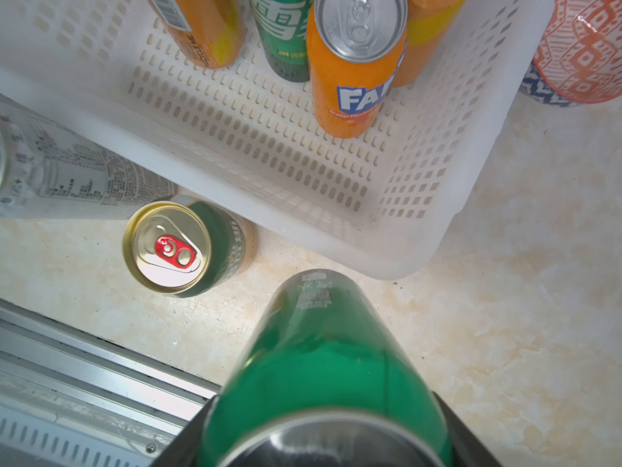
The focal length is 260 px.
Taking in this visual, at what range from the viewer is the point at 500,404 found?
0.911 feet

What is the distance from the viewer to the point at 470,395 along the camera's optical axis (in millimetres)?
278

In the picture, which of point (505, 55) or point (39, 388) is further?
point (39, 388)

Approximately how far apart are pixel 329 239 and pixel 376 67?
101 mm

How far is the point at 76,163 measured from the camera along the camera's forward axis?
0.165 m

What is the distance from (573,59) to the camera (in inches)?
10.02

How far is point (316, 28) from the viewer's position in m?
0.156

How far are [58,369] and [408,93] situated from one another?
1.481 feet

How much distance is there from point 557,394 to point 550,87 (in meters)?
0.304

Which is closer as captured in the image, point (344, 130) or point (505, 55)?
point (505, 55)

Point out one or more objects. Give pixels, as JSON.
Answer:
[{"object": "green metal can", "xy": [328, 355]}]

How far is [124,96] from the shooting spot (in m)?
0.269

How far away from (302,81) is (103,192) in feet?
0.624

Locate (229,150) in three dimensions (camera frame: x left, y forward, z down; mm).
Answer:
(81, 271, -77)

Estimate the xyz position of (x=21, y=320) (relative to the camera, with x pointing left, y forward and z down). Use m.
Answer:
(0.295, 0.281, 0.083)

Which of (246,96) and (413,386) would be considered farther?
(246,96)

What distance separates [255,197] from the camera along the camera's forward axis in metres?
0.176

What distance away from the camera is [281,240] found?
27.8 cm
